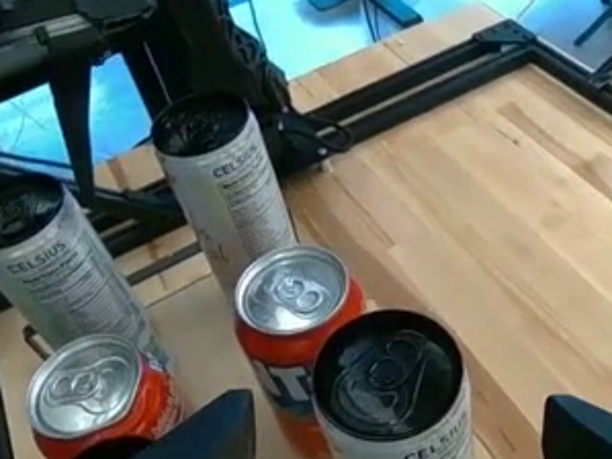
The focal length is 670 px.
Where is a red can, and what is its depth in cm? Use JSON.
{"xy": [297, 296], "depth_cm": 31.2}
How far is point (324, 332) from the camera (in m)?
0.301
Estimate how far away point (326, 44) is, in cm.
266.9
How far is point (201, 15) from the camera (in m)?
0.593
